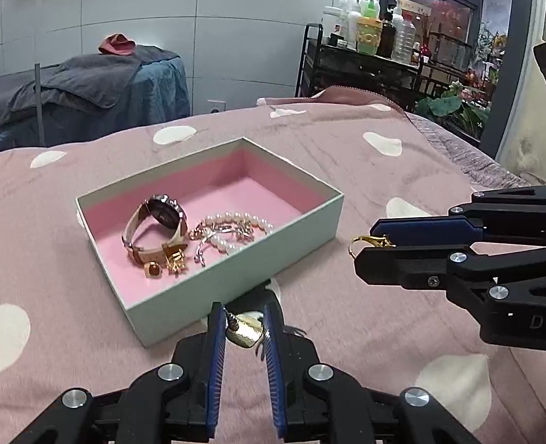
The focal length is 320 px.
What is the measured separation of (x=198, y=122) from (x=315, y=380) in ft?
1.625

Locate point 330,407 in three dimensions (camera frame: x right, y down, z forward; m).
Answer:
(0.015, 0.044, 0.066)

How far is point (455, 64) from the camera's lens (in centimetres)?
384.7

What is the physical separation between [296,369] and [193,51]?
1.479 m

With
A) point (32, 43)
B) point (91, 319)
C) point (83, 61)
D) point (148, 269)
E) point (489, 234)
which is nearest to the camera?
point (489, 234)

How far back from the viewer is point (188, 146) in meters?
0.425

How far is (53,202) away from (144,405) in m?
0.333

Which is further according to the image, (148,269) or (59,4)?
(59,4)

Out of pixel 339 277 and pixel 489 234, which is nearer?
pixel 489 234

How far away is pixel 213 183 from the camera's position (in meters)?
0.355

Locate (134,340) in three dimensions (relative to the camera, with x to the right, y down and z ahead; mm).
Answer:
(-96, 83, 195)

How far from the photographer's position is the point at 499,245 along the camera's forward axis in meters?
0.287

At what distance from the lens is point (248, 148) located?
349 millimetres

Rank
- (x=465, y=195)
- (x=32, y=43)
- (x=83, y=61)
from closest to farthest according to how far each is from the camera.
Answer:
1. (x=465, y=195)
2. (x=83, y=61)
3. (x=32, y=43)

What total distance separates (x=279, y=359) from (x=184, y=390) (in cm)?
2.9

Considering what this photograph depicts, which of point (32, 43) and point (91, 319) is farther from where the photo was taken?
point (32, 43)

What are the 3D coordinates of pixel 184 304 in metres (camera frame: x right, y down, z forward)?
(-0.058, 0.054, 0.197)

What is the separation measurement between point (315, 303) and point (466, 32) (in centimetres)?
556.2

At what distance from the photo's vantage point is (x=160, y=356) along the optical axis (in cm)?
18.9

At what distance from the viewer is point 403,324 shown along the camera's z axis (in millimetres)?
218

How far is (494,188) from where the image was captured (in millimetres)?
491

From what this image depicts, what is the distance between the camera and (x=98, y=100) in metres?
0.719

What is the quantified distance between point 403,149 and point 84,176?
0.454m
